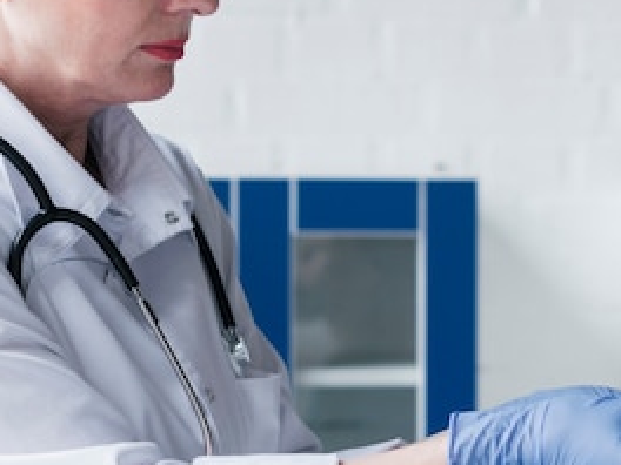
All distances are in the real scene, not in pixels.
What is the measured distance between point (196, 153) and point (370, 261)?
405 mm

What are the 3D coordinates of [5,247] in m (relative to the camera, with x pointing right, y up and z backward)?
(-0.24, -0.01, -1.40)

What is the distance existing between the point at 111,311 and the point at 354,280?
4.29 ft

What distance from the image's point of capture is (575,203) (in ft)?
9.95

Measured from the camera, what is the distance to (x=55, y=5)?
1453 millimetres

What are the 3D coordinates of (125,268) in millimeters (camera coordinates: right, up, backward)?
(-154, -31, -1468)

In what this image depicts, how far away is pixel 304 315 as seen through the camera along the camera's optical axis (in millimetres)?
2743

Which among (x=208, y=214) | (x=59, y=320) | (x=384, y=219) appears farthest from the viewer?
(x=384, y=219)

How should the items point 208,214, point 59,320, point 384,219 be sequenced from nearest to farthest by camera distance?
point 59,320 < point 208,214 < point 384,219

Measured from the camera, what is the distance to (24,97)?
4.99 ft

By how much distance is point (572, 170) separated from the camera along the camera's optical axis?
302 centimetres

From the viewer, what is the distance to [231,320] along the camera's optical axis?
1.62 meters

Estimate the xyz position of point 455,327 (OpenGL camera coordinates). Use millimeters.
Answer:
(221, -146, -2641)

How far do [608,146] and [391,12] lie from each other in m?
0.45

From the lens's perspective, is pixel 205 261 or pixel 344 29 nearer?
pixel 205 261

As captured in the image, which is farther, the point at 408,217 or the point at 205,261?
the point at 408,217

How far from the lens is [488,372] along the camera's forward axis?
3020 millimetres

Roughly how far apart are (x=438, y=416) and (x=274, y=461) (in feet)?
4.62

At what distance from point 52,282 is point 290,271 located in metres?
1.18

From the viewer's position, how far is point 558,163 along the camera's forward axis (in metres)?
3.02

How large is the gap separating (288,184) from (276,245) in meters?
0.09

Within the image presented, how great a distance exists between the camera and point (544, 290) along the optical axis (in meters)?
3.04

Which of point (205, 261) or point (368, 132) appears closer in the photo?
point (205, 261)
